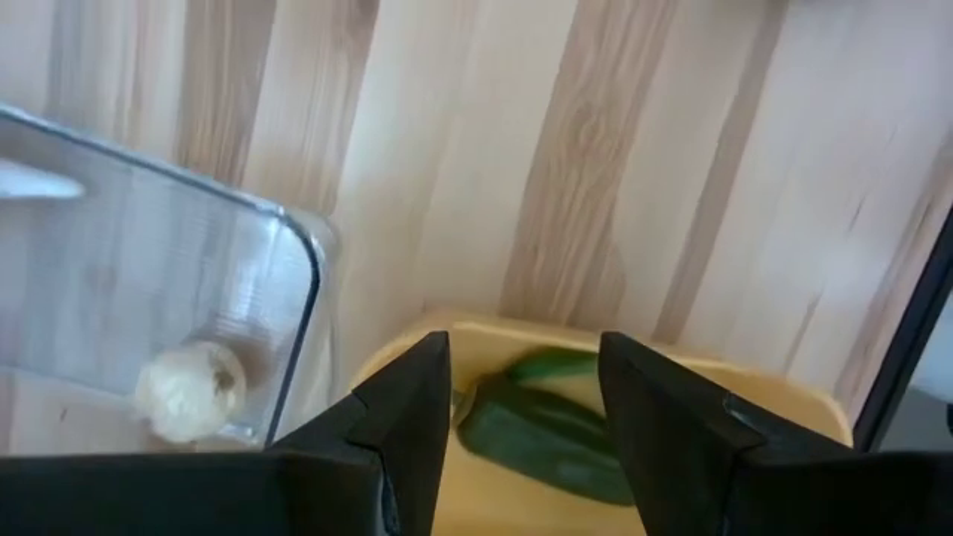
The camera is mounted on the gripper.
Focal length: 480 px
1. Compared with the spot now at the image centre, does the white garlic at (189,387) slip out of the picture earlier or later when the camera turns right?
earlier
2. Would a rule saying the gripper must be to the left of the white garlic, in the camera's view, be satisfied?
no
